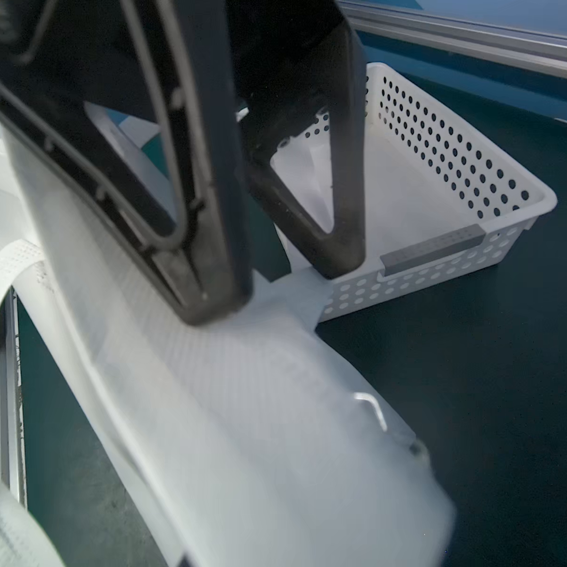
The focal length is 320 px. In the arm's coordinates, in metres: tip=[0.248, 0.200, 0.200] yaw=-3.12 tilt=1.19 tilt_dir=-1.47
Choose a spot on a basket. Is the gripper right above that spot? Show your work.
Basket: pixel (474, 207)
Going straight down, the gripper lands at: (294, 521)
Offset right in the image: about 0.217 m
Offset up in the image: about 0.243 m
Image right, in the arm's axes = (cos(yaw), sin(yaw)) = (cos(-3.12), sin(-3.12)) = (-1.000, -0.022)
Image up, in the arm's axes = (-sin(yaw), cos(yaw)) = (0.022, -1.000)
Move = offset right * image right + offset up * image up = 0.217 * (-1.000, -0.022) + 0.243 * (0.022, -1.000) = (-0.212, -0.248) m
New position = tip + move = (0.248, 0.200) + (-0.212, -0.248) = (0.036, -0.048) m
Distance to move = sqrt((-0.212)^2 + (-0.248)^2) = 0.326 m
Lined up (within 0.02 m)? 0.326 >= 0.02, so no
